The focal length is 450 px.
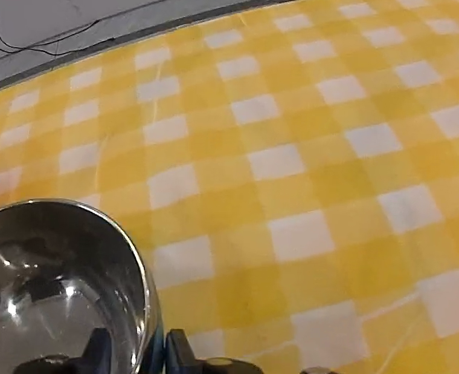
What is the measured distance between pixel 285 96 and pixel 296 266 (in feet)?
0.442

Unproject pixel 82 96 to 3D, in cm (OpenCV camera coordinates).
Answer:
(-11.9, -7.6, 35.6)

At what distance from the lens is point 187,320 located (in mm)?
204

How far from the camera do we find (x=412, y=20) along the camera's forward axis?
0.352 metres

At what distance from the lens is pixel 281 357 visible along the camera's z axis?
0.185 meters

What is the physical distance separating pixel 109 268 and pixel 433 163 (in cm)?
19.0

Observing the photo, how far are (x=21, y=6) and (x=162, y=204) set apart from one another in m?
1.391

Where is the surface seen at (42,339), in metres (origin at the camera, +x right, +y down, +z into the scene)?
(-0.070, 0.057, 0.154)

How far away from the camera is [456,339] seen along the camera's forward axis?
17.5 centimetres

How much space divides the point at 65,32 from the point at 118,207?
4.522 ft

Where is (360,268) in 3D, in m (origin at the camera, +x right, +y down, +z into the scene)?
(0.064, 0.037, 0.207)

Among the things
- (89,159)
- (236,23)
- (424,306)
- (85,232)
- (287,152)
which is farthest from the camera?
(236,23)

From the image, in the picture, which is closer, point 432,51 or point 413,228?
point 413,228

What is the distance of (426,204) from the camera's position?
8.90 inches

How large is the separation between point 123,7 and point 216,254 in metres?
1.401

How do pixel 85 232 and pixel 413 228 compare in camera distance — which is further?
pixel 413 228

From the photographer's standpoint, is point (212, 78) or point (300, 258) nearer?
point (300, 258)

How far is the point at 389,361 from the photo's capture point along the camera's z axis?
0.573 feet

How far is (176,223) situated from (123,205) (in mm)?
38

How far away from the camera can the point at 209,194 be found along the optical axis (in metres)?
0.256

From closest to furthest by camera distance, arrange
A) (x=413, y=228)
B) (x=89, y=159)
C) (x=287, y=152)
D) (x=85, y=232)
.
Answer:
1. (x=85, y=232)
2. (x=413, y=228)
3. (x=287, y=152)
4. (x=89, y=159)

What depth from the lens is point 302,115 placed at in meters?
0.288

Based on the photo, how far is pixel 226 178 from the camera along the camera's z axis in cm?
26.2
